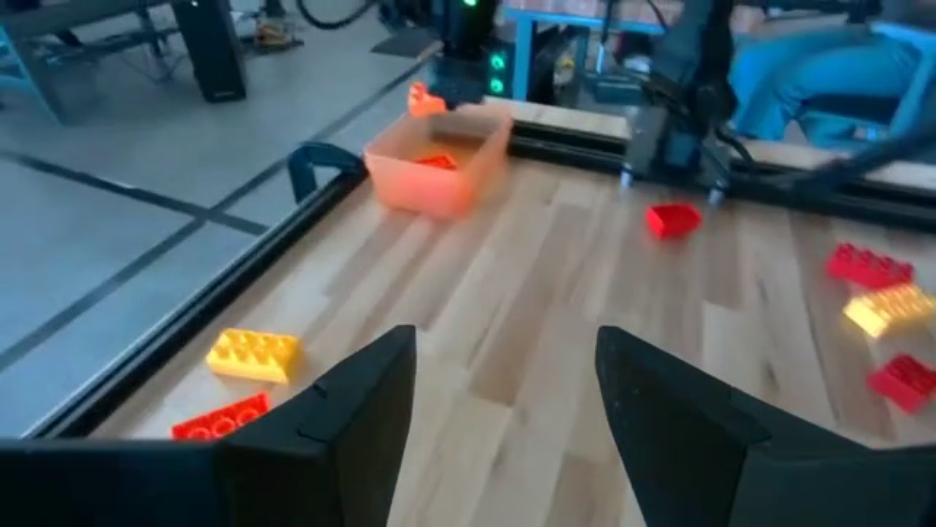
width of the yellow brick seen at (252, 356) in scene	3.5 cm
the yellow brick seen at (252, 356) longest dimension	6.8 cm
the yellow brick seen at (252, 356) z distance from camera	36.7 cm
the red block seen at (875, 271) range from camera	44.9 cm
